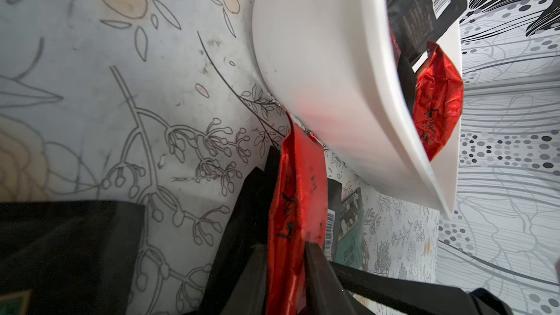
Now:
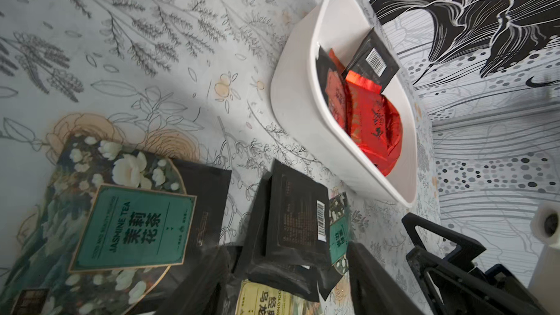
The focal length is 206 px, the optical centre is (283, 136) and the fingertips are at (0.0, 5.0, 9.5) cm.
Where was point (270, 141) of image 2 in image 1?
[248, 122]
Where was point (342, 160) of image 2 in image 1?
[378, 160]
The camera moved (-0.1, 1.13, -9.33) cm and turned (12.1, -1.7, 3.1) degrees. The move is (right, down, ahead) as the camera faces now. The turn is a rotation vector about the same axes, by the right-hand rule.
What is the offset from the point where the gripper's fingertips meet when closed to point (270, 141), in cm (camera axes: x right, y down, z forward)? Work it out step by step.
Match in image 1: (248, 122)
Lens distortion: small
Without the rotation = (248, 122) rotated by (-12.1, 1.7, -3.1) degrees = (254, 167)
Disparity in y = 167 - 141 = 26 px
Pixels from centre = 167 - 136 = 31 px
Depth = (focal length * move down - pixels from centre * move ahead) / disparity = (206 * 1.13 - 31 * (-9.33)) / 26 = (232.78 - (-289.23)) / 26 = 522.01 / 26 = 20.1 cm
Right of the camera = (x - centre x) * depth / focal length = (270 - 283) * 20.1 / 206 = -1.3 cm
Down from the camera = (y - centre y) * depth / focal length = (141 - 136) * 20.1 / 206 = 0.5 cm
Offset = (right, down, depth) - fingertips = (-1.3, 0.5, 20.1) - (0.0, 5.0, 9.5) = (-1.3, -4.5, 10.6) cm
Between the fingers? no
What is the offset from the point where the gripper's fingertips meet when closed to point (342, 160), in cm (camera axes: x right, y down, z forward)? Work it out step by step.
Match in image 1: (378, 160)
Lens distortion: small
Without the rotation = (378, 160) rotated by (-12.1, 1.7, -3.1) degrees = (393, 201)
Disparity in x = 393 - 342 = 51 px
Pixels from centre = 393 - 283 = 110 px
Depth = (focal length * move right - pixels from centre * move ahead) / disparity = (206 * (-0.1) - 110 * (-9.33)) / 51 = (-20.6 - (-1026.3)) / 51 = 1005.7 / 51 = 19.7 cm
Right of the camera = (x - centre x) * depth / focal length = (342 - 283) * 19.7 / 206 = 5.6 cm
Down from the camera = (y - centre y) * depth / focal length = (160 - 136) * 19.7 / 206 = 2.3 cm
Offset = (right, down, depth) - fingertips = (5.6, 2.3, 19.7) - (0.0, 5.0, 9.5) = (5.6, -2.7, 10.2) cm
Between the fingers? no
